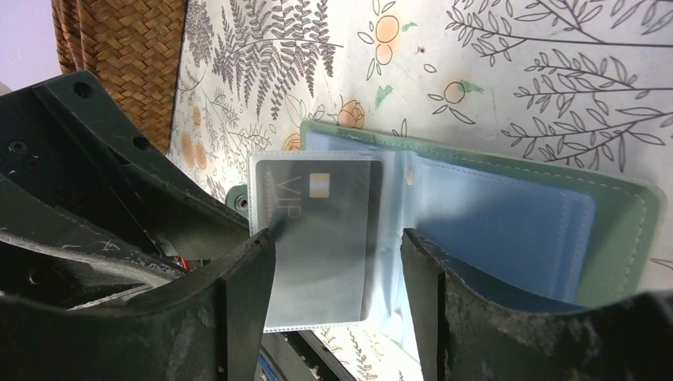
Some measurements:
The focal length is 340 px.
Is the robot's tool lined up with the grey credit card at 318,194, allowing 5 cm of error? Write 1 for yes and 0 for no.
1
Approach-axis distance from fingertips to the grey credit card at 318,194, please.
0.4 in
